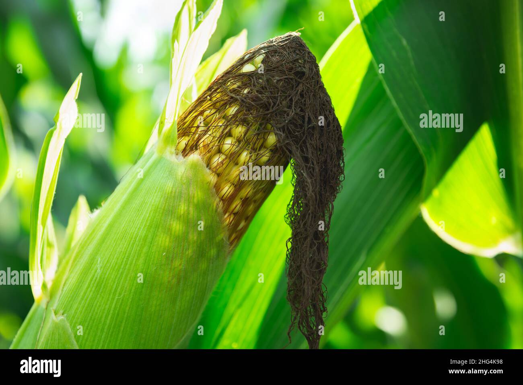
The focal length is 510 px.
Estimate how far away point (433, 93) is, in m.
0.240
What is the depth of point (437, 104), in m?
0.238
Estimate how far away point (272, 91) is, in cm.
21.3
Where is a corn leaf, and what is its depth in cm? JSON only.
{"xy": [346, 216], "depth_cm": 26.2}
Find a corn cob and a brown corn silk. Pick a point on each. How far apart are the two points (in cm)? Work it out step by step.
Corn cob: pixel (208, 197), depth ≈ 21.5 cm
Brown corn silk: pixel (273, 137), depth ≈ 21.5 cm
Offset in the image plane ≈ 3.8 cm
Depth offset = 21.5 - 21.5 = 0.0 cm
Total distance = sqrt(offset in the image plane^2 + depth offset^2) = sqrt(3.8^2 + 0.0^2) = 3.8 cm
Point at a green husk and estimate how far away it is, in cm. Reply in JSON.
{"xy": [130, 255], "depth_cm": 20.6}
